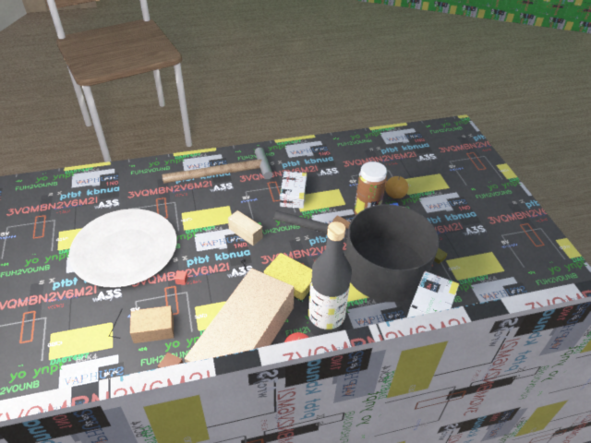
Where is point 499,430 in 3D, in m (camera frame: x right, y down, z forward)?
(0.320, 0.329, 0.837)

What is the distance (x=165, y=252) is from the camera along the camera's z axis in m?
1.257

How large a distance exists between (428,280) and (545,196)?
160.1 centimetres

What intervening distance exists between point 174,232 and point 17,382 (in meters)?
0.458

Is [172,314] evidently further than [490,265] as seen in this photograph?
No

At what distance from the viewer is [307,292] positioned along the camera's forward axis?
1.184 m

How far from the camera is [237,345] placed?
1014 millimetres

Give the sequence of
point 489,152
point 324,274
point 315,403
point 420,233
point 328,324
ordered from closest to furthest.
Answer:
point 315,403 < point 324,274 < point 328,324 < point 420,233 < point 489,152

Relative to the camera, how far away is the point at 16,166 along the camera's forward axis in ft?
7.908

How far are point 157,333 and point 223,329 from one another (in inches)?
6.05

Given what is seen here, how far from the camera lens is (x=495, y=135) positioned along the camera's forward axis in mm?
2663

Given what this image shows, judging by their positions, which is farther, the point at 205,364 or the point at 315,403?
the point at 315,403

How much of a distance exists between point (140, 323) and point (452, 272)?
27.97 inches

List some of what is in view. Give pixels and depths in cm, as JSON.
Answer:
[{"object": "box", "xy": [151, 324], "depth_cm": 108.9}, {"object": "jar", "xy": [370, 185], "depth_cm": 127.6}, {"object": "pot", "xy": [383, 247], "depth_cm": 129.8}, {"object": "block", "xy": [245, 228], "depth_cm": 128.0}]

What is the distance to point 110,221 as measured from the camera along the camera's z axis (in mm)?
1323

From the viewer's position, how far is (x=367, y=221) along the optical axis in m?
1.263

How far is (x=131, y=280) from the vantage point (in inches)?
47.05

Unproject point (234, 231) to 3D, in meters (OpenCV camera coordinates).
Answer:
(-0.153, 0.024, 1.323)
